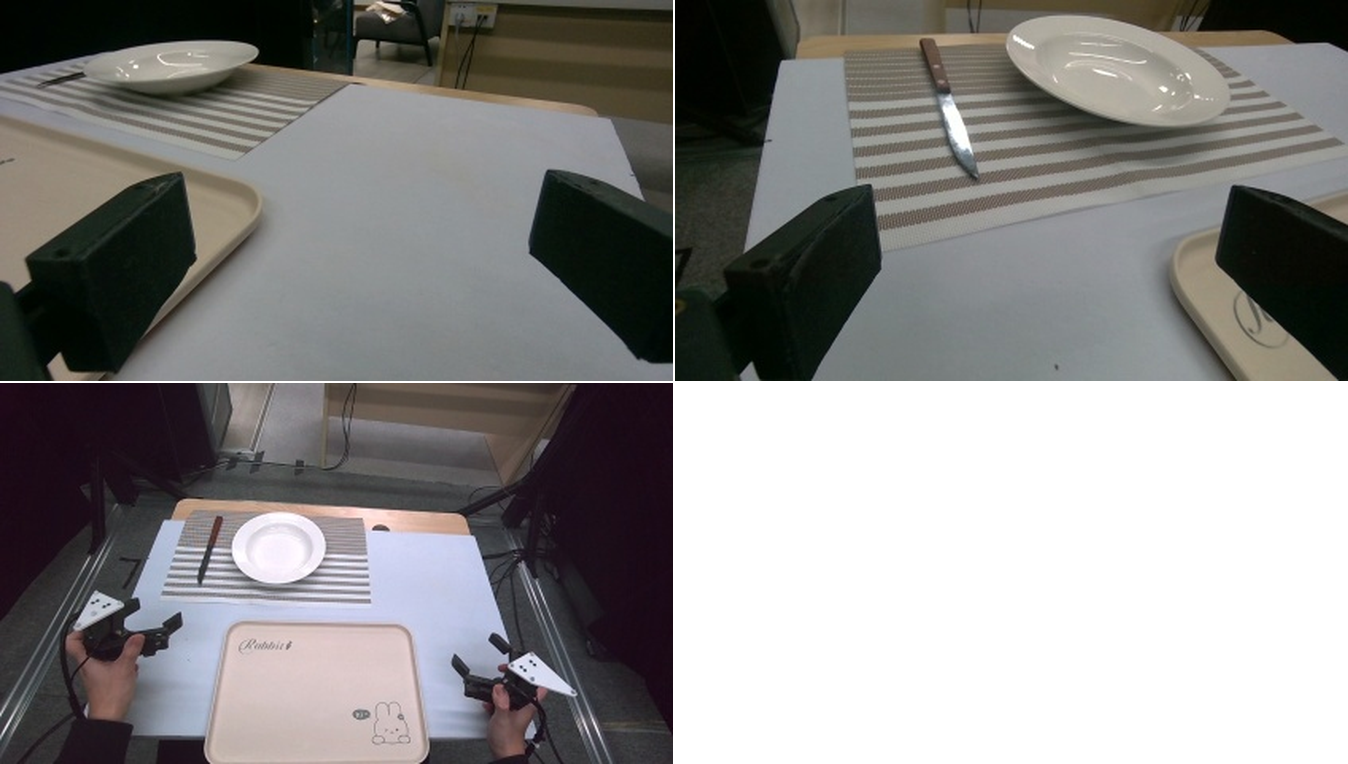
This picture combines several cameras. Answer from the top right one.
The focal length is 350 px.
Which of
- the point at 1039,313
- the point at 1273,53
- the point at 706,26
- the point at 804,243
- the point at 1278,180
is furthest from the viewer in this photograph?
the point at 706,26

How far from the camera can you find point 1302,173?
0.30m

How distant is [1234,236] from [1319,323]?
0.02 metres

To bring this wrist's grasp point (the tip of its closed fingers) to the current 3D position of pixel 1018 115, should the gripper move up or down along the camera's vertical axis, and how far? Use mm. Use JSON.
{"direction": "up", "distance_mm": 68}

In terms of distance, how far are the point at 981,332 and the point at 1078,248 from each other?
0.256 ft

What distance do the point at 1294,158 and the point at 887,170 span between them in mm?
357

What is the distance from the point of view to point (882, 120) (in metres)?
0.27

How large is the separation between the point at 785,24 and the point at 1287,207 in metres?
1.53

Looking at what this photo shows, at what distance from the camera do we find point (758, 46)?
110.8 centimetres

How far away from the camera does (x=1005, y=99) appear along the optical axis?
12.45 inches

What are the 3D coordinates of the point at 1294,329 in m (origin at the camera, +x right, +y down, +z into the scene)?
(0.061, 0.030, 0.074)

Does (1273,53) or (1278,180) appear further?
(1273,53)

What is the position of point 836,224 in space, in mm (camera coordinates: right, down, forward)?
(-35, 7, 69)

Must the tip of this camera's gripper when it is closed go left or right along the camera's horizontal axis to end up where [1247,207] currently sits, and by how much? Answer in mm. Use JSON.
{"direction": "right", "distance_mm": 48}

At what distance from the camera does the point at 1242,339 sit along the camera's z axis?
0.597ft

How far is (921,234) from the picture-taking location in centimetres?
20.3

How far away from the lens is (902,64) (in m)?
0.34

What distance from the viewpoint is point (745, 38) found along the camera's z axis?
106.7 cm

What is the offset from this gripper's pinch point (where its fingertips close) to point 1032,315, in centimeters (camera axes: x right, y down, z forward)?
(0.1, 6.2, 6.6)

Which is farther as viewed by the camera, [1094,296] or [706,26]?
[706,26]

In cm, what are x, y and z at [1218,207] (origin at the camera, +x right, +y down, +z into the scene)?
(15.4, 1.2, 25.5)

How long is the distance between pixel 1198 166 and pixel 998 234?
0.612 feet

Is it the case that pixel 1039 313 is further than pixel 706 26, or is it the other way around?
pixel 706 26

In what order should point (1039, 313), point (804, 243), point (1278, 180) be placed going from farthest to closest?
point (1278, 180)
point (1039, 313)
point (804, 243)

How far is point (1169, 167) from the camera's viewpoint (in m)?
0.28

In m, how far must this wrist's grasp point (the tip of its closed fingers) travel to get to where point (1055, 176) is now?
0.14

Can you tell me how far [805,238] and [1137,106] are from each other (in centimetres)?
32.1
